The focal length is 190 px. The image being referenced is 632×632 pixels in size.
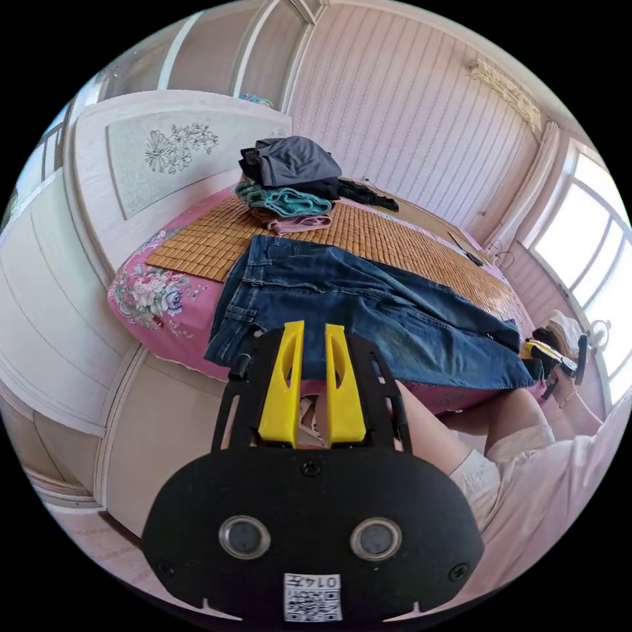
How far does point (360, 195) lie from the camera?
1.060 metres

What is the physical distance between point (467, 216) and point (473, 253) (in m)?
0.952

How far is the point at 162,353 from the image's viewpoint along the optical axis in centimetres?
52.6

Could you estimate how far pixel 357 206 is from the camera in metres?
0.980

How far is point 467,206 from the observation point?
148.6 cm

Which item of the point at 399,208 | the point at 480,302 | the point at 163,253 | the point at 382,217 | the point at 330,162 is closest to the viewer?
the point at 163,253

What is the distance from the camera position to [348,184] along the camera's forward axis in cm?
110.0

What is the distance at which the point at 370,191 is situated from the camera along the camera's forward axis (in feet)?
3.641

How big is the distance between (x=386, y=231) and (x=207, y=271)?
2.667 ft

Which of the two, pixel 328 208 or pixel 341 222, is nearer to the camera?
pixel 328 208

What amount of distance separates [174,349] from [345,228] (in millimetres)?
779

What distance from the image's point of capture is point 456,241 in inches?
46.72

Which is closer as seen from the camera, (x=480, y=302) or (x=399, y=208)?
(x=480, y=302)

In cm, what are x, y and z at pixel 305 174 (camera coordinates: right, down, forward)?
(-4.3, -47.9, 48.4)

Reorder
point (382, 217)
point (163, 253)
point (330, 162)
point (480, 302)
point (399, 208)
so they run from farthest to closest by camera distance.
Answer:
point (399, 208), point (382, 217), point (480, 302), point (330, 162), point (163, 253)

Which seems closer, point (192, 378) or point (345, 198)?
point (192, 378)

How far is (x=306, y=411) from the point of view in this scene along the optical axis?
0.695 meters

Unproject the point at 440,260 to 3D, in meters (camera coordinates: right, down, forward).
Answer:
(0.625, -0.320, 0.802)

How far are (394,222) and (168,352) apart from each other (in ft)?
4.225

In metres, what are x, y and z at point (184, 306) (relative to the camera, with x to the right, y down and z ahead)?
(-0.303, -0.037, 0.355)

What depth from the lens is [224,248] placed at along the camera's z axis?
0.478 metres

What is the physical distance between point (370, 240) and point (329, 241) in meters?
0.199

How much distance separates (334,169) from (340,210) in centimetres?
32.4
